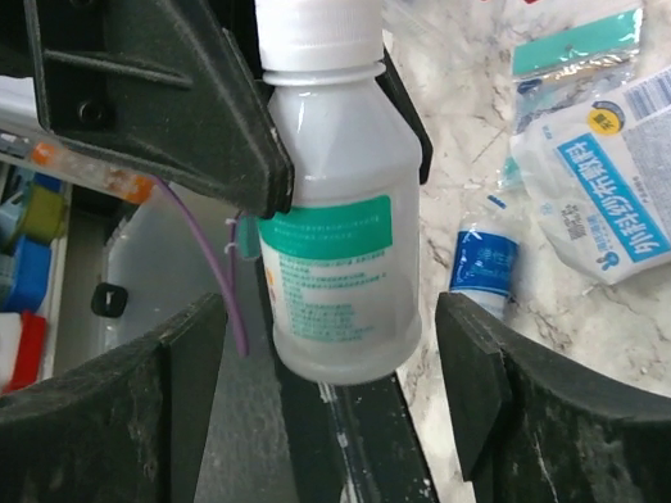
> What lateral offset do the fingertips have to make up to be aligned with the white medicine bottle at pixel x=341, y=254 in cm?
right 0.4
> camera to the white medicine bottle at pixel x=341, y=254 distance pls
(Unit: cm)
11.6
